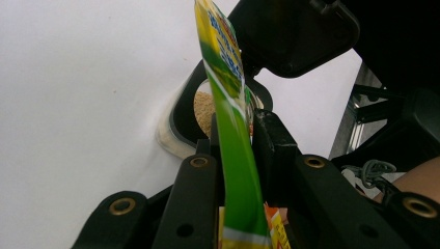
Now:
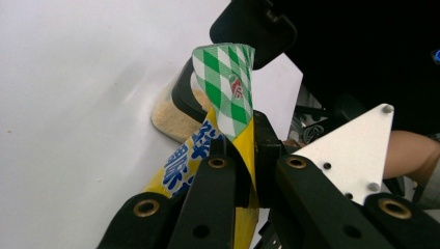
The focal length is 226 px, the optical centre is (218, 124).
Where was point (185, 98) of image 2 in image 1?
[185, 126]
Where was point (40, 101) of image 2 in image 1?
[23, 121]
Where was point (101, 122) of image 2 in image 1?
[95, 143]
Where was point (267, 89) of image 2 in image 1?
[311, 84]
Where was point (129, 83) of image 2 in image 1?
[131, 90]
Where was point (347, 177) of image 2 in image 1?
out of view
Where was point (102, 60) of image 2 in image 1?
[98, 63]
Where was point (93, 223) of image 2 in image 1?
out of view
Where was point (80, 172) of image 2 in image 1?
[69, 205]
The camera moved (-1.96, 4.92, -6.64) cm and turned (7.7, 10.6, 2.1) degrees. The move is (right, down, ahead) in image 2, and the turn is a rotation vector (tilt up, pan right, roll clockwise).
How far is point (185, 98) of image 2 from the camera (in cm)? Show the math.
Same point in image 1: (185, 126)
Lens distortion: small
With the camera's turn undone = (185, 126) rotated by (-7.7, -10.6, -2.1) degrees = (141, 160)
Disparity in y = 160 − 98 = 62 px
Pixels from centre = 160 − 124 = 36 px
Depth = (focal length × move down − pixels from centre × move ahead) ÷ disparity = (226 × 4.92 − 36 × (-6.64)) ÷ 62 = (1111.92 − (-239.04)) ÷ 62 = 1350.96 ÷ 62 = 21.8 cm
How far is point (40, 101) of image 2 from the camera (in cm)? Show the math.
Same point in image 1: (23, 121)
Lens distortion: small
With the camera's turn undone = (23, 121) rotated by (-7.7, -10.6, -2.1) degrees = (-67, 164)
Disparity in x = -67 − 40 = -107 px
Pixels from centre = -67 − 218 = -285 px
Depth = (focal length × move right − pixels from centre × move ahead) ÷ disparity = (226 × (-1.96) − (-285) × (-6.64)) ÷ (-107) = (-442.96 − 1892.4) ÷ (-107) = -2335.36 ÷ (-107) = 21.8 cm
